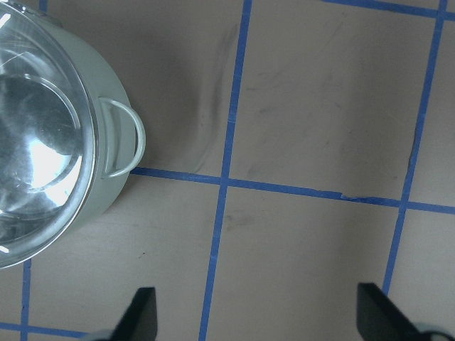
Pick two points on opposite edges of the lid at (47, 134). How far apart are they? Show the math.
Actual size ≈ 18.4 cm
Opposite edges: (47, 33), (47, 245)
Size in pixels = 245 − 33 = 212 px
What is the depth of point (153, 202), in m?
0.426
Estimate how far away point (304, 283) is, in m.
0.446
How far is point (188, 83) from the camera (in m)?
0.406
